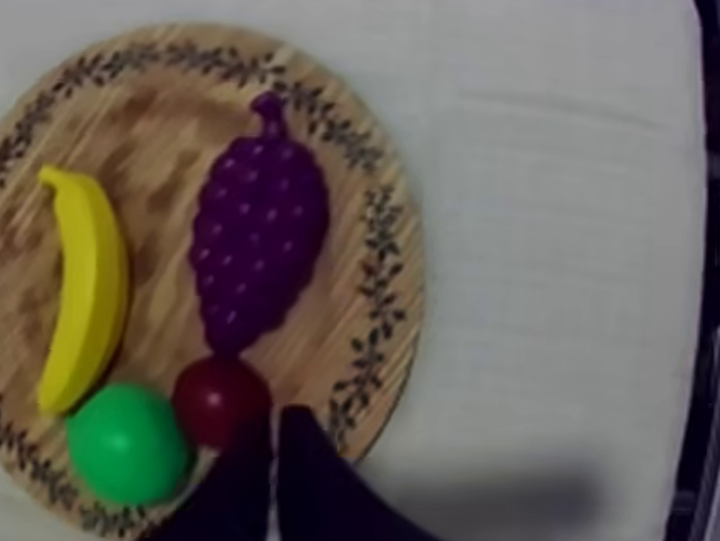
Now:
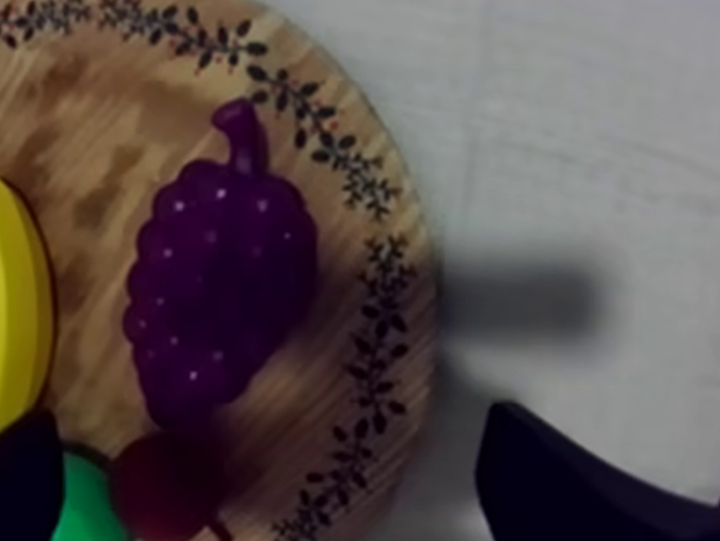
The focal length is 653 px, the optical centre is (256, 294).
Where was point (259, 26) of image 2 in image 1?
[279, 54]
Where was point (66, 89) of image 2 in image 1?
[141, 113]
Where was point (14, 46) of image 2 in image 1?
[101, 84]
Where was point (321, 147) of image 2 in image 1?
[327, 130]
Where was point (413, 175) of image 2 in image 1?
[393, 141]
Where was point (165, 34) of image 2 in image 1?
[214, 67]
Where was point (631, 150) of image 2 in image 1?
[554, 108]
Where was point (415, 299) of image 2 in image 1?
[403, 228]
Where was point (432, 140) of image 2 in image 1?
[405, 120]
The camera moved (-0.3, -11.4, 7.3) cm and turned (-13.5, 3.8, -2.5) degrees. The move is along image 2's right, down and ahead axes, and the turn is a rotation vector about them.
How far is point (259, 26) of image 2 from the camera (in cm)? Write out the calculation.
In image 1: (279, 54)
Lens distortion: too large to triangulate
Depth by eye ≈ 25.4 cm
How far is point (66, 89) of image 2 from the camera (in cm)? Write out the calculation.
In image 1: (141, 113)
Lens distortion: too large to triangulate
Depth by eye ≈ 28.6 cm
